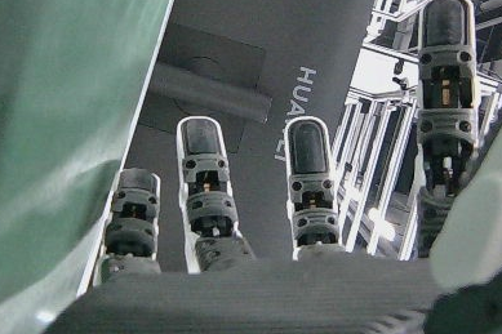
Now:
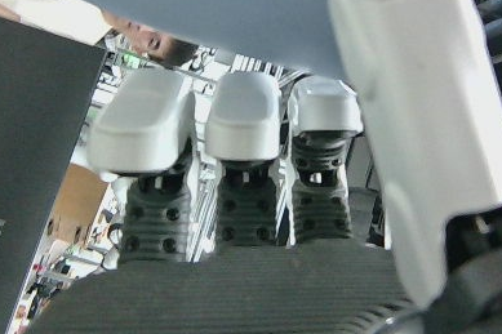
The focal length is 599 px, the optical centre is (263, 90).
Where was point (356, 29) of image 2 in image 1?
moved
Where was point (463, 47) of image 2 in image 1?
moved
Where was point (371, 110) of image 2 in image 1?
moved
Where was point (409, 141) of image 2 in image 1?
moved
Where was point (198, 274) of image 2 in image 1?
on the gripper
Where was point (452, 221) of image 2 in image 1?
on the gripper
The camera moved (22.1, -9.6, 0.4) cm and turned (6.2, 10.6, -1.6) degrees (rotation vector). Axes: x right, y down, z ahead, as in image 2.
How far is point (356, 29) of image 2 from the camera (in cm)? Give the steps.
Match in image 1: it moved, so can't triangulate
Depth by eye ≈ 8.4 cm
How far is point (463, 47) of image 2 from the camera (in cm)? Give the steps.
Match in image 1: it moved, so can't triangulate
Depth by eye ≈ 7.9 cm
